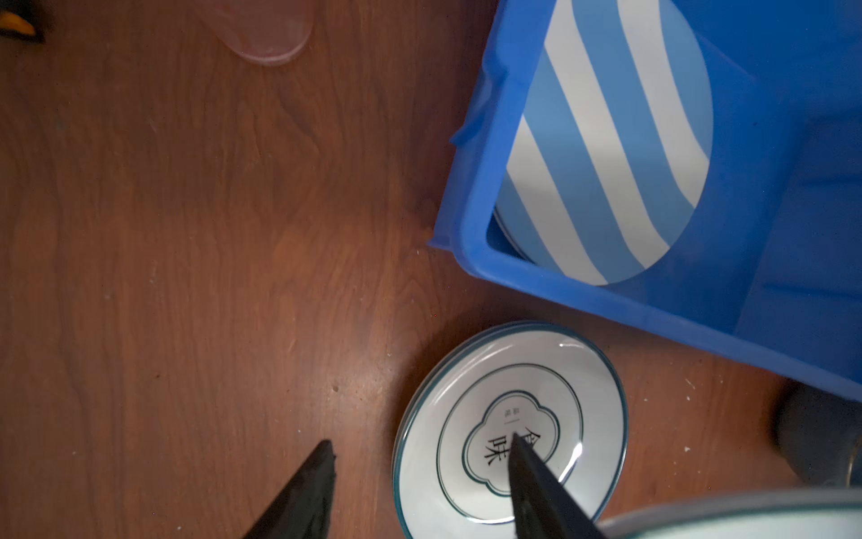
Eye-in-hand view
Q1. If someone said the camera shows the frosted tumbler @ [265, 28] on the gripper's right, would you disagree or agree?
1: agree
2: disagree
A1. 2

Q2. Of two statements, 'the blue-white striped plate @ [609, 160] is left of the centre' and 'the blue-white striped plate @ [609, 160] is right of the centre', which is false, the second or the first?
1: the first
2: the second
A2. 1

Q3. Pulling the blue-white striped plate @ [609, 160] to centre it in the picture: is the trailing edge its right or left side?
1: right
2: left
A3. 1

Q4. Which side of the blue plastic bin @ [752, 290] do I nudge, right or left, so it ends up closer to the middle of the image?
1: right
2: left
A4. 1

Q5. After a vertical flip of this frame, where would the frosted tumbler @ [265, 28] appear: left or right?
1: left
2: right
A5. 1

